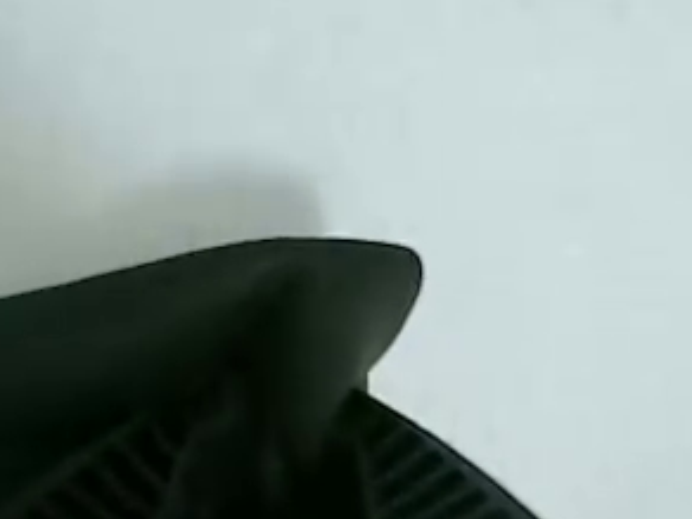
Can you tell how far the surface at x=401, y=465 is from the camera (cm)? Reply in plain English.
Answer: Seen from the camera, the surface at x=401, y=465 lies at a depth of 11.3 centimetres.
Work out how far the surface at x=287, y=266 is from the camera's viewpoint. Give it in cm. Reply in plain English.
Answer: Relative to the camera, the surface at x=287, y=266 sits at a depth of 12.7 centimetres.
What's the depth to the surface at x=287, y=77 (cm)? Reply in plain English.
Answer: In this image, the depth of the surface at x=287, y=77 is roughly 13.7 centimetres.
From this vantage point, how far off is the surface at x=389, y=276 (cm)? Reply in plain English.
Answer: The surface at x=389, y=276 appears at a camera distance of 13.5 centimetres.
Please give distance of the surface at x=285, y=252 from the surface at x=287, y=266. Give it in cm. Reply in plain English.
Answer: The segment joining the surface at x=285, y=252 and the surface at x=287, y=266 has a length of 0.2 centimetres.
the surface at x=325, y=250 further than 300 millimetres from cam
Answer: No
